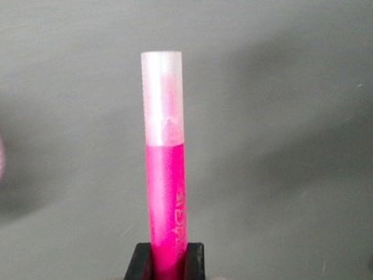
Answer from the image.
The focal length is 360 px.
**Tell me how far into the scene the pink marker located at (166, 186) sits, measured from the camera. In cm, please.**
13.5

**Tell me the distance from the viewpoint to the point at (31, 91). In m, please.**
0.247

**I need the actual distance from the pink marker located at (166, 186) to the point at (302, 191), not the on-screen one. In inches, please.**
6.2

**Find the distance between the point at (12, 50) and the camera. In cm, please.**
23.8

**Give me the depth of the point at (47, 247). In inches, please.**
11.3

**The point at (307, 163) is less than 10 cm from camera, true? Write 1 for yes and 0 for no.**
0

